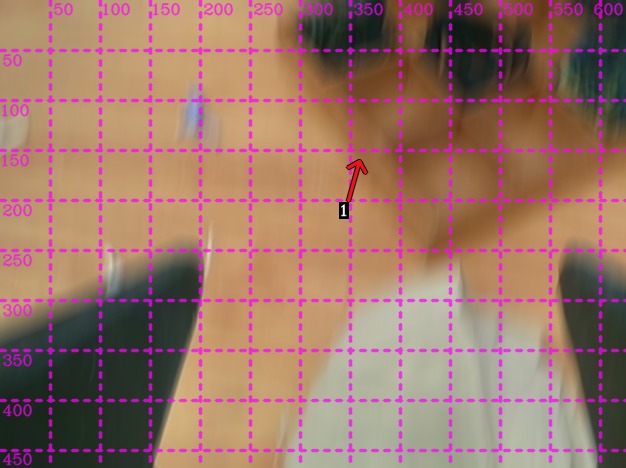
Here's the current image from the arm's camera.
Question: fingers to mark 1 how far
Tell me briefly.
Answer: I estimate 352 mm.

